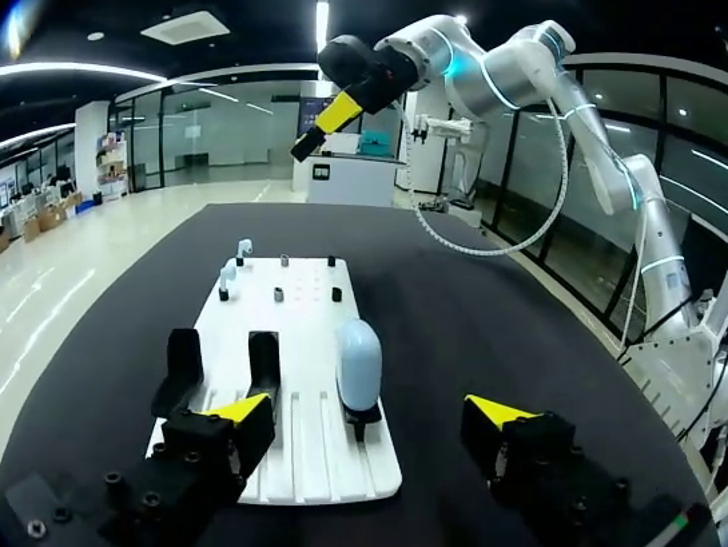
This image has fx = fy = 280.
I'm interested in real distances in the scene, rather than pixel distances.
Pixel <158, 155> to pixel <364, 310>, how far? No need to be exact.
~18 feet

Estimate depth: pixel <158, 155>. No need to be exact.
~12 feet

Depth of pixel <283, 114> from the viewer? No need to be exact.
~13 feet

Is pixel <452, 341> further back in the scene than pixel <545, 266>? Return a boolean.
false

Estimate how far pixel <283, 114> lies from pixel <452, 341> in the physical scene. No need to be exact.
~15 feet

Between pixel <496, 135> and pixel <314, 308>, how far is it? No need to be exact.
~12 feet

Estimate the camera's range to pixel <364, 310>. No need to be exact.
~1 foot

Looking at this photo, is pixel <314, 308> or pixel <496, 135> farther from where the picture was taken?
pixel <496, 135>

